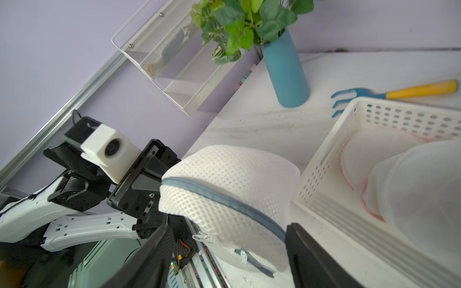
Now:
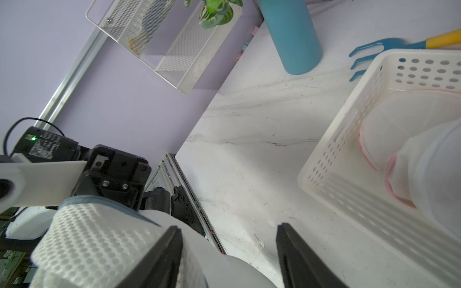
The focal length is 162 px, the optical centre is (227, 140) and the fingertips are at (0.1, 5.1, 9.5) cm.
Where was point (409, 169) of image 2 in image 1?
[377, 188]
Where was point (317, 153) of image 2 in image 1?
[307, 173]
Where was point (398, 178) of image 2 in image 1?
[370, 196]
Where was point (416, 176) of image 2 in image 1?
[382, 194]
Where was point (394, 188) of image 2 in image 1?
[367, 204]
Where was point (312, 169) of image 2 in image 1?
[302, 186]
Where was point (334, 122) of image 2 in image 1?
[320, 148]
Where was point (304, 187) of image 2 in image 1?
[296, 202]
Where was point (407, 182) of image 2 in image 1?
[377, 199]
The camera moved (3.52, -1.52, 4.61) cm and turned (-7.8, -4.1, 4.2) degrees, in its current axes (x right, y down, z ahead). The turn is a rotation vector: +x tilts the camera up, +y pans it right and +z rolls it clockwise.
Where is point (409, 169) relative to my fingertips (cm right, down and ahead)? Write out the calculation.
Same point in image 1: (377, 188)
Lens distortion: small, but non-square pixels can throw off triangulation
Depth ≈ 20.4 cm
Right of the camera ≈ 23.0 cm
Down from the camera ≈ 3.5 cm
From the fingertips = (right, down, depth) - fingertips = (23.0, 3.5, 20.4) - (0.1, 5.1, 9.5) = (22.9, -1.6, 10.9) cm
Between the fingers? no
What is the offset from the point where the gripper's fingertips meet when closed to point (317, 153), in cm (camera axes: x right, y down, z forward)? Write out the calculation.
Same point in image 1: (307, 173)
Lens distortion: small
With the camera's turn undone = (307, 173) rotated by (7.8, 4.1, -4.2) degrees = (322, 145)
Disparity in y = 145 - 153 = -8 px, too small to triangulate
Depth ≈ 26.9 cm
Right of the camera ≈ 15.0 cm
Down from the camera ≈ 2.0 cm
From the fingertips = (right, down, depth) - fingertips = (15.0, 2.0, 26.9) - (0.1, 5.1, 9.5) = (14.9, -3.1, 17.4) cm
Between the fingers? no
